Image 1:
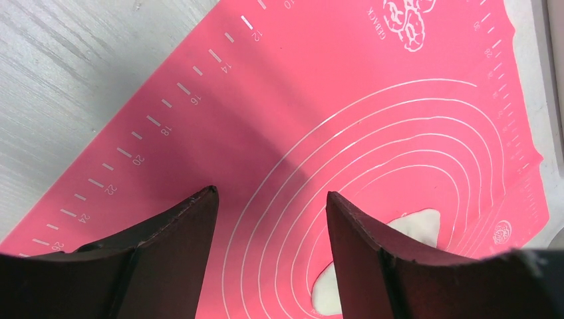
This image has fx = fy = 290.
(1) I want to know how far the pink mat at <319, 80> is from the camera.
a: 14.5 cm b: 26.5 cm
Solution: a
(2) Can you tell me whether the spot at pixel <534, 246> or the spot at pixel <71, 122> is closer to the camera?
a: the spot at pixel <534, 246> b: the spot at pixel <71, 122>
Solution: b
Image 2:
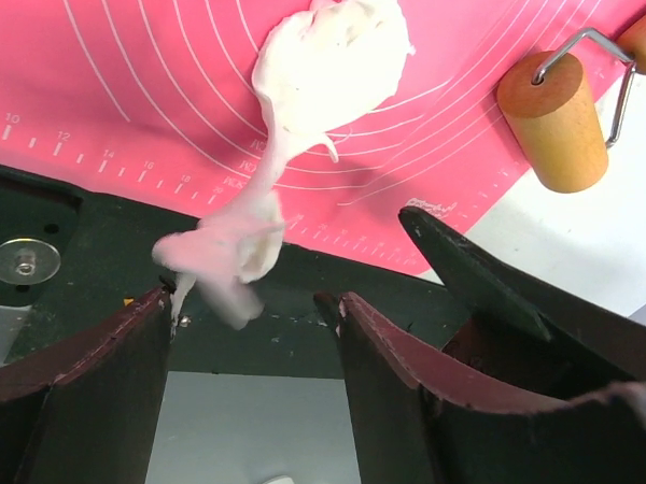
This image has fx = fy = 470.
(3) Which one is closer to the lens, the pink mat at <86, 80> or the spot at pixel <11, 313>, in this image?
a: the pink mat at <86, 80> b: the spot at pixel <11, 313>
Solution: a
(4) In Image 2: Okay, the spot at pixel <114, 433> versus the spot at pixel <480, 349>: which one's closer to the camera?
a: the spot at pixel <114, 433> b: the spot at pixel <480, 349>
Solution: a
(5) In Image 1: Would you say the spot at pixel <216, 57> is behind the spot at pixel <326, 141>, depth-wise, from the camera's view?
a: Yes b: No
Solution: b
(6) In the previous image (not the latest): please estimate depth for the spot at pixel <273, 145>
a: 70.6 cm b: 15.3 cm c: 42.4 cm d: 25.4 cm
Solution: b
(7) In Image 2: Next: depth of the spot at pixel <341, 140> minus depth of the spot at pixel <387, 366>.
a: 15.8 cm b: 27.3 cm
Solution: a
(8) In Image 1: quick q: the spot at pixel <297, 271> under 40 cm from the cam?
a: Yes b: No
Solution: a
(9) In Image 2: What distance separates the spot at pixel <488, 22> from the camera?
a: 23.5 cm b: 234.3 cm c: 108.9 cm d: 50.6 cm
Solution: a
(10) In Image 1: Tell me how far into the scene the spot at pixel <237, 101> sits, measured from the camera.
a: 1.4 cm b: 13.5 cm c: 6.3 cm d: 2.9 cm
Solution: b
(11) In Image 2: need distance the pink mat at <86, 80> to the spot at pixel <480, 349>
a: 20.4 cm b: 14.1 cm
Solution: a
